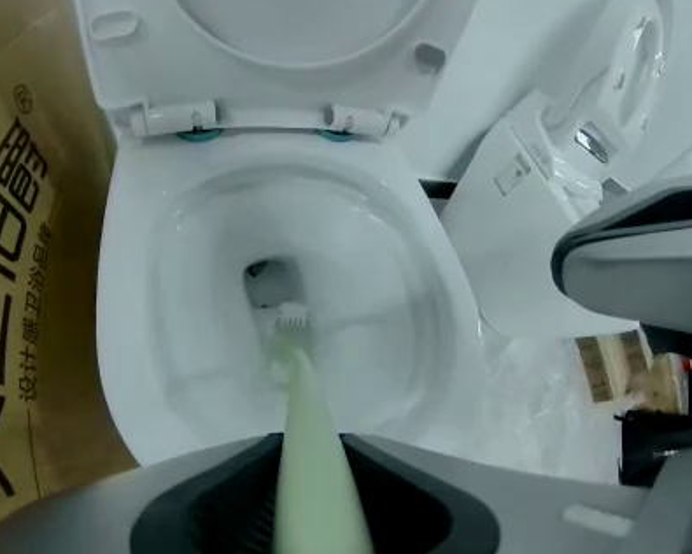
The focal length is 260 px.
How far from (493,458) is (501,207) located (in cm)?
66.7

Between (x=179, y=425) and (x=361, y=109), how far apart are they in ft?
1.186

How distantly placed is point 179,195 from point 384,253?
0.830 feet

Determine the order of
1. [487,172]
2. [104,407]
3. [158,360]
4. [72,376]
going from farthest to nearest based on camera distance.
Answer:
[487,172] → [104,407] → [72,376] → [158,360]

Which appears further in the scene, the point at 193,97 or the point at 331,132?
the point at 331,132

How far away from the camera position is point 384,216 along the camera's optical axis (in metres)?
0.340

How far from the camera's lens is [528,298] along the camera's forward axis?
2.128ft

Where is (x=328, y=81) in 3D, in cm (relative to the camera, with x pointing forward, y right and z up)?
(25.1, -1.3, 20.6)

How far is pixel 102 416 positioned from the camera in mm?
222

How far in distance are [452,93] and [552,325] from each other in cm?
62.8

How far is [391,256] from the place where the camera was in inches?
13.60

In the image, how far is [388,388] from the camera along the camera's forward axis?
278 mm

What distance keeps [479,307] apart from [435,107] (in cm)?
58.5

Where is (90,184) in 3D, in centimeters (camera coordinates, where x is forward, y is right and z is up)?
(28.5, -37.4, 15.5)

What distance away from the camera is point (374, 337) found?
32.9cm

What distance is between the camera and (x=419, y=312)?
0.986 ft

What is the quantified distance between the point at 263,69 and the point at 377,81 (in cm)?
12.3

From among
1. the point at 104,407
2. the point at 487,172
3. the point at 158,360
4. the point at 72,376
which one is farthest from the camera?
the point at 487,172

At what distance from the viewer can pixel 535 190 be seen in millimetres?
560

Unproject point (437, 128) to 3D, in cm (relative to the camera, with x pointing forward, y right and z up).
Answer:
(69.7, 25.7, 41.2)

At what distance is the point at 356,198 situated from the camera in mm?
354

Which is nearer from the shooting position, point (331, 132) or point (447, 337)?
point (447, 337)

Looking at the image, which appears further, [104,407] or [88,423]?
[104,407]
